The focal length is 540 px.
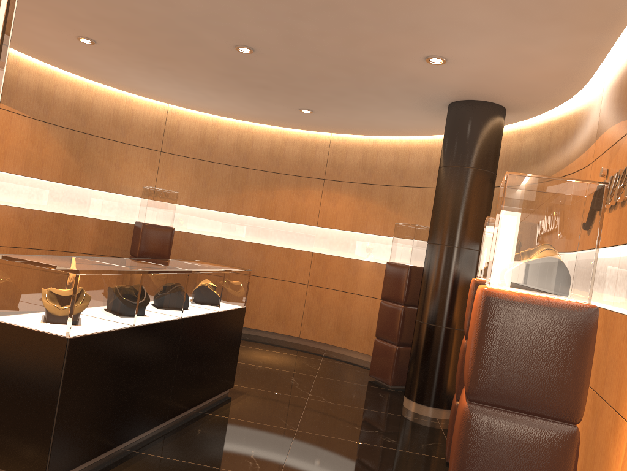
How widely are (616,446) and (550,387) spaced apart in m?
0.99

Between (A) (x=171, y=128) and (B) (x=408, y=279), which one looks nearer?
(B) (x=408, y=279)

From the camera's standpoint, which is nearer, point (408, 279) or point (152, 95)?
point (408, 279)

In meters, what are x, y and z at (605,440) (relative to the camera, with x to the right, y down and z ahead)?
(1.62, 1.14, 3.01)

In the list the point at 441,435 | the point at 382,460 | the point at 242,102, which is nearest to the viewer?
the point at 382,460

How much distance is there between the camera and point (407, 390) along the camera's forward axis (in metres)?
5.81

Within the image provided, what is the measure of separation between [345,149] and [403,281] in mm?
2729

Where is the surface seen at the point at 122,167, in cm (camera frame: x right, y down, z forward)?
(-279, -100, 796)

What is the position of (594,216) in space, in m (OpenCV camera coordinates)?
(1.15, -0.08, 2.22)

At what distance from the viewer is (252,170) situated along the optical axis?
340 inches

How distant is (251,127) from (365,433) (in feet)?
17.7

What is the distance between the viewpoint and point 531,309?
2.23m

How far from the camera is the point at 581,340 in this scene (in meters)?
2.17

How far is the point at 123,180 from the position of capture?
7.99 m

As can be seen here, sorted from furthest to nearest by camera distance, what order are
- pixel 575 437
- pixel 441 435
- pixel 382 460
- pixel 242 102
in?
pixel 242 102 → pixel 441 435 → pixel 382 460 → pixel 575 437

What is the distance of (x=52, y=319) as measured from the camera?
3.01 metres

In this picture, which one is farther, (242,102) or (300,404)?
(242,102)

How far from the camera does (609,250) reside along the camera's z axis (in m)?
3.56

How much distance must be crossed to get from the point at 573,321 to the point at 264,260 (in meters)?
6.68

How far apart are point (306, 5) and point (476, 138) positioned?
2455 millimetres

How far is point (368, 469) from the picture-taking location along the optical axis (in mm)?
3981

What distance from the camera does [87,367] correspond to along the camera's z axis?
3.15 m

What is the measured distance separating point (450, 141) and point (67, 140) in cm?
507
